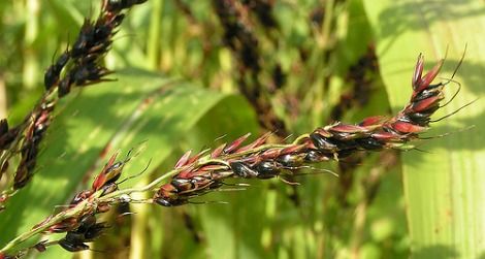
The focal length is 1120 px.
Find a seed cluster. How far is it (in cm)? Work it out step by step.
Pixel: (305, 146)
Endpoints: (153, 197), (442, 98)
Size in the image = √((442 − 153)² + (197 − 98)²) = 305 px
Physical size ≈ 4.9 cm
Distance = focal length × physical size / size in the image = 1120 × 4.9 / 305 = 18.0 cm
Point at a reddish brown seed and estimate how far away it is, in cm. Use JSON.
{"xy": [348, 128], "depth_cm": 17.8}
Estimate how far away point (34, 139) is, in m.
0.217
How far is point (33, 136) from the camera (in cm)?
21.8
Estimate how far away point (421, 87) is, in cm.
17.6
